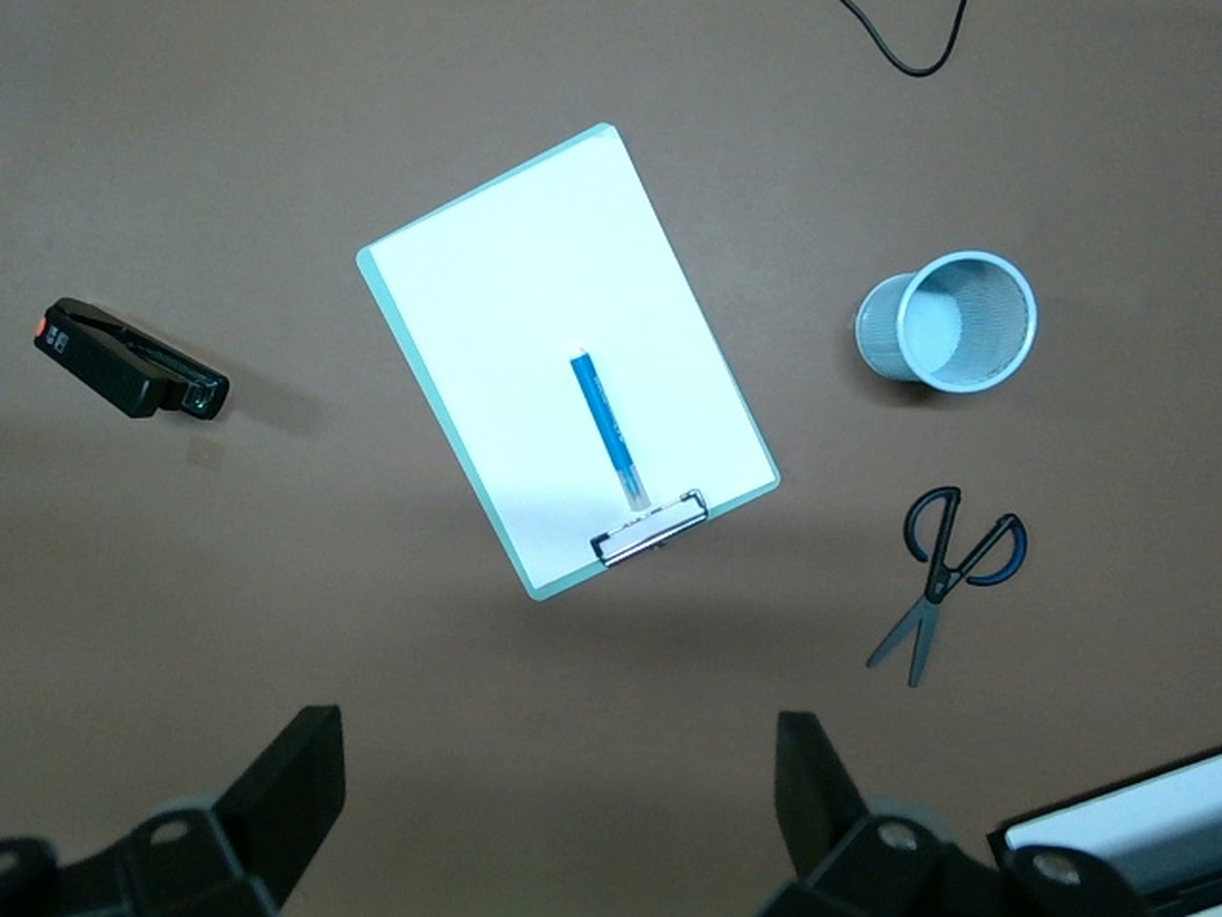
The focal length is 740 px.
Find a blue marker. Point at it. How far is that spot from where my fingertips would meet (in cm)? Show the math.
Where the fingertips would meet: at (566, 731), depth: about 16.4 cm
Blue marker: at (583, 363), depth: about 56.7 cm
Forward = object depth - fingertip depth = 56.7 - 16.4 = 40.3 cm
Right of the fingertips: about -1.4 cm
Down from the fingertips: about -13.5 cm
Distance = sqrt(forward^2 + right^2 + down^2) = sqrt(40.3^2 + (-1.4)^2 + (-13.5)^2) = 42.5 cm
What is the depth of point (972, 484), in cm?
57.7
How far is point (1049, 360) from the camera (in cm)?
56.5
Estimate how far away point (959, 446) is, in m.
0.574
